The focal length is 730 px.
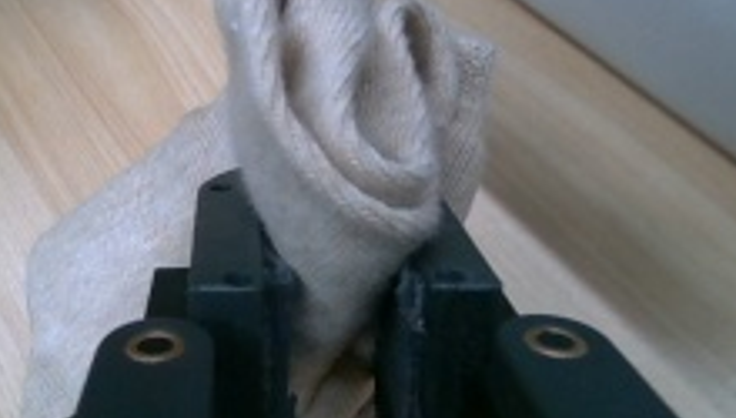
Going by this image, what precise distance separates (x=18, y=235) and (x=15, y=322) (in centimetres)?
2.6

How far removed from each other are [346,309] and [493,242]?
10.6 centimetres

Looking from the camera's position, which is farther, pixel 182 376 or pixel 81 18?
pixel 81 18

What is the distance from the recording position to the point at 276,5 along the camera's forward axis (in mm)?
75

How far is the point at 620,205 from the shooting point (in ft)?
0.595

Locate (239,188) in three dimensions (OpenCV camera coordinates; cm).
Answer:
(-1.6, -0.2, 8.7)

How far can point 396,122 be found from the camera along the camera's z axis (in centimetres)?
7.9

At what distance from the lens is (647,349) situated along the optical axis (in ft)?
0.553

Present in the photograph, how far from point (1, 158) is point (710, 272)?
19.1 cm

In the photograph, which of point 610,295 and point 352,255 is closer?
point 352,255

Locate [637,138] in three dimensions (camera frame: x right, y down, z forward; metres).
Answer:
(0.064, -0.017, 0.188)

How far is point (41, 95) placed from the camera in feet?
0.709

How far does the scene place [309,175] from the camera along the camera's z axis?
73mm

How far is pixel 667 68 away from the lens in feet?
0.565

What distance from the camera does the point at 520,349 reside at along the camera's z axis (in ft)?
0.221

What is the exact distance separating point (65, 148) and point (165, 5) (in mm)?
57

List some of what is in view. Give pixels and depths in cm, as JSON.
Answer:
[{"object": "rolled beige sock", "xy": [346, 178], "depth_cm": 7.5}]

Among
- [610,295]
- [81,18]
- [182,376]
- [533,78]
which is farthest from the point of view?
[81,18]
